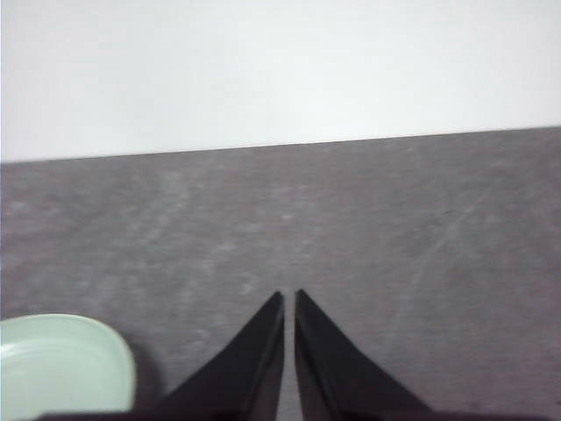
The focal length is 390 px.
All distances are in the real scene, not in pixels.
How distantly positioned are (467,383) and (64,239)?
45.4 cm

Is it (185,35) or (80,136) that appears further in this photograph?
(80,136)

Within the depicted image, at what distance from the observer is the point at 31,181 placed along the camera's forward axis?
675mm

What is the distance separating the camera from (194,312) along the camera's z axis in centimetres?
34.3

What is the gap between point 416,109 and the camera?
67.2cm

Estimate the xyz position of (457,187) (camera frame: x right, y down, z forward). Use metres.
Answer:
(0.220, -0.029, 0.515)

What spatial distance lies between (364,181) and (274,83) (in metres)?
0.242

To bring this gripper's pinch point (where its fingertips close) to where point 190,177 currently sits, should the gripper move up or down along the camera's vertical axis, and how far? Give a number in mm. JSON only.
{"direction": "up", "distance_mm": 80}

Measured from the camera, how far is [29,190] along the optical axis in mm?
638

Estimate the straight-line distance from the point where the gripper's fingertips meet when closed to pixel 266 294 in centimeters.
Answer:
23.8

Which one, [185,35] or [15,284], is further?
[185,35]

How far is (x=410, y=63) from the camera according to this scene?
2.093ft

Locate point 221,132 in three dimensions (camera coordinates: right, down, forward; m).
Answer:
(-0.120, -0.139, 0.718)

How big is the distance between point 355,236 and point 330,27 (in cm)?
36.7

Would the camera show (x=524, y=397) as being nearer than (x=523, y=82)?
Yes

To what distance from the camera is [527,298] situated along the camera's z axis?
32.4 centimetres

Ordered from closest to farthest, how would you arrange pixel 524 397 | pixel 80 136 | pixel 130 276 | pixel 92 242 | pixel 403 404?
pixel 403 404
pixel 524 397
pixel 130 276
pixel 92 242
pixel 80 136

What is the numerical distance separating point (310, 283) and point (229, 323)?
0.083 meters

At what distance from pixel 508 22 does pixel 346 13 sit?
0.245 metres

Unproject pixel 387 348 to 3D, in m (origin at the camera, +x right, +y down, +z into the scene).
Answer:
(0.073, 0.102, 0.290)

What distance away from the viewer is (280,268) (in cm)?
38.9

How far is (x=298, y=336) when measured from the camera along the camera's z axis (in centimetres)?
10.4

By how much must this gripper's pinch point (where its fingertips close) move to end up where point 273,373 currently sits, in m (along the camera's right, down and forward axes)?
(-0.004, 0.010, -0.027)

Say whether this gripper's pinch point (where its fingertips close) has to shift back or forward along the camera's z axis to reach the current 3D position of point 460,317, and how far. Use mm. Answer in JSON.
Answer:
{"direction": "forward", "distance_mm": 189}

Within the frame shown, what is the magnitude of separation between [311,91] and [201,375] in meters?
0.639

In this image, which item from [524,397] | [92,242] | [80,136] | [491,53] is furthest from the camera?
[80,136]

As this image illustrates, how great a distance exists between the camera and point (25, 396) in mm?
278
